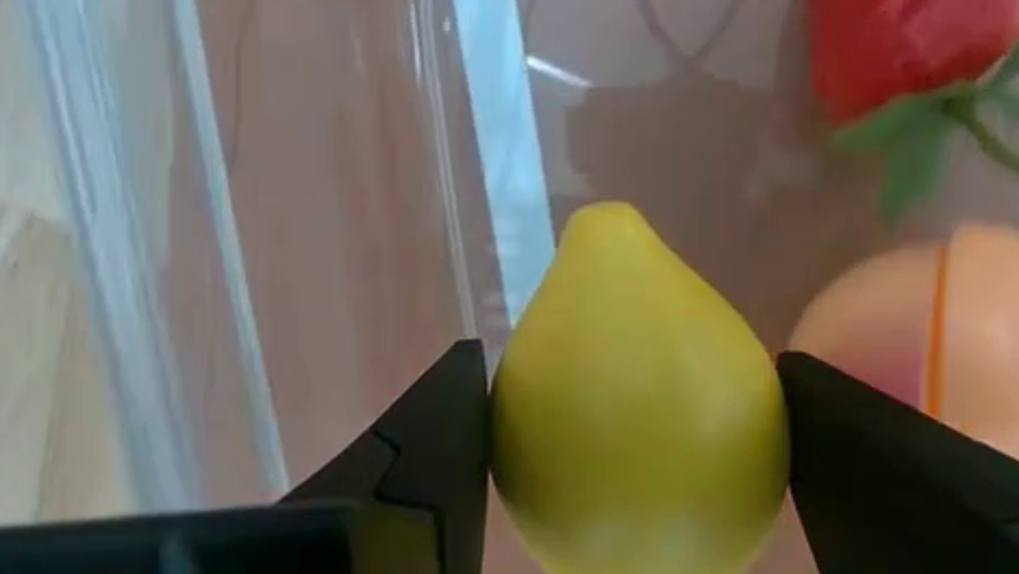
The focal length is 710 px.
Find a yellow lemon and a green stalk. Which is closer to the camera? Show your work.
Yellow lemon: at (642, 433), depth ≈ 8.4 cm
Green stalk: at (994, 146), depth ≈ 13.1 cm
Compare the depths: 8.4 < 13.1
Closer to the camera: yellow lemon
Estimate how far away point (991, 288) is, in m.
0.105
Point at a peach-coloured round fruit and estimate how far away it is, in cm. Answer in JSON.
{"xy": [991, 357], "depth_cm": 10.1}
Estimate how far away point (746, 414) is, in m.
0.086
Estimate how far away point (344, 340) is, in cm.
14.9
